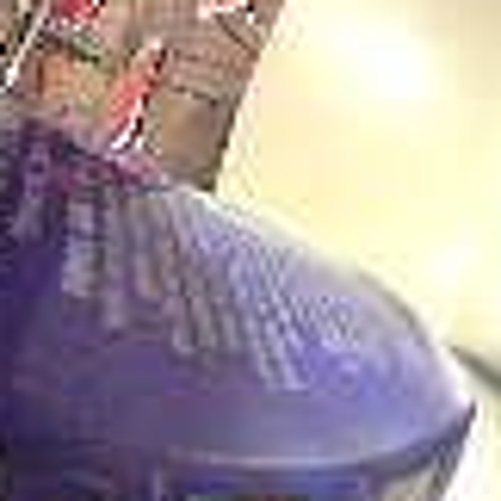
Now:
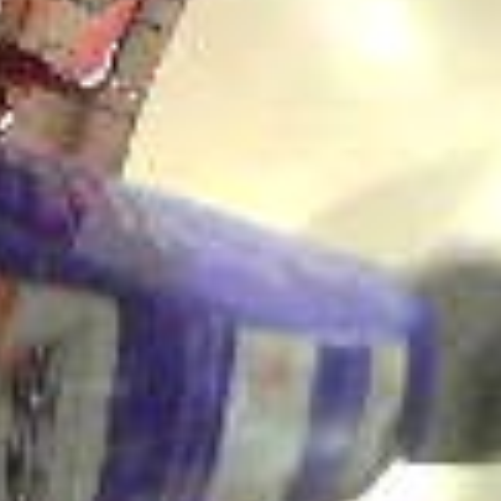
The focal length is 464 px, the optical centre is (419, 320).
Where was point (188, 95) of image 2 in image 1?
[258, 184]
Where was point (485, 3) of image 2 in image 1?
out of view
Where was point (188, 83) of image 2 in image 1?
[255, 172]
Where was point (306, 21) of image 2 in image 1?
[365, 119]
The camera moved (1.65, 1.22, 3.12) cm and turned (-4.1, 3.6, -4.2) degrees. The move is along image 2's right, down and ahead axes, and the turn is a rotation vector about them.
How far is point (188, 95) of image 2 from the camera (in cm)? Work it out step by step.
Same point in image 1: (258, 184)
Lens distortion: too large to triangulate
Estimated depth ≈ 20.6 cm
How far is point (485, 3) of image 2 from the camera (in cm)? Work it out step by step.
Same point in image 1: out of view, so can't triangulate
Estimated depth ≈ 13.2 cm
